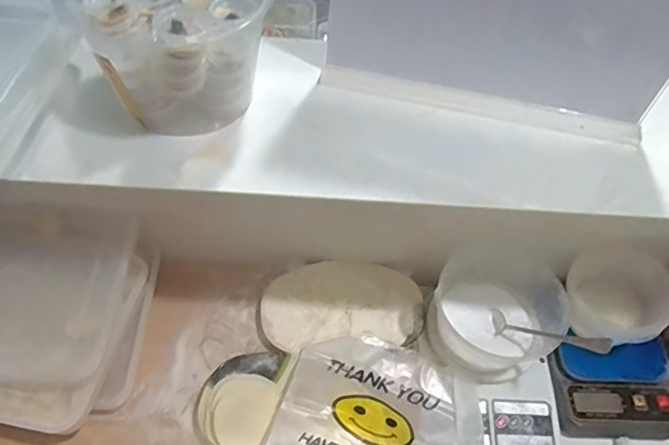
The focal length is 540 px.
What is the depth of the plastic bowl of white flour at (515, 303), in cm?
63.3
